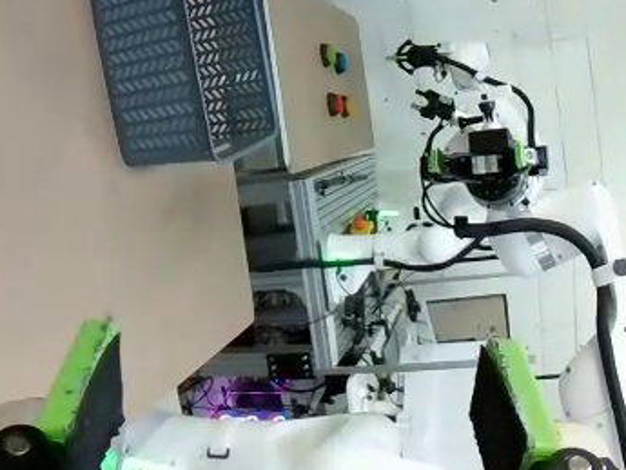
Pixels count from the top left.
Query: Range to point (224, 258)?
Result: I'd say 1.01 m.
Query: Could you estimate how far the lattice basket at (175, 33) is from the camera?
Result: The camera is 0.69 m from the lattice basket at (175, 33).
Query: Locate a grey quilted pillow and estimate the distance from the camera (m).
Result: I can't spot any grey quilted pillow.
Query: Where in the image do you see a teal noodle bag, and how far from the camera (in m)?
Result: I can't see the teal noodle bag here.
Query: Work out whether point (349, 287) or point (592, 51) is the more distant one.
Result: My answer is point (592, 51).
